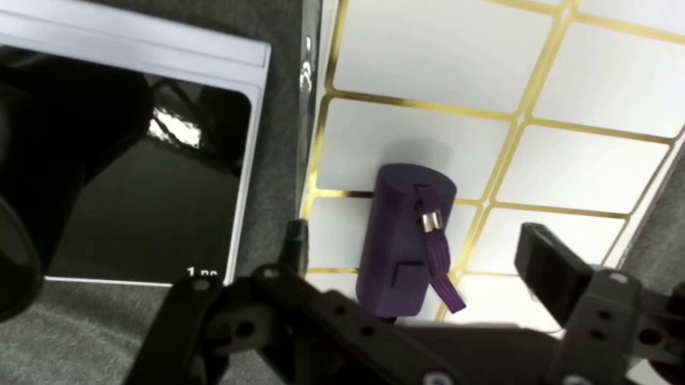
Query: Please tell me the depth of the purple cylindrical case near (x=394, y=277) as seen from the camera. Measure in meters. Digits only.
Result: 0.197
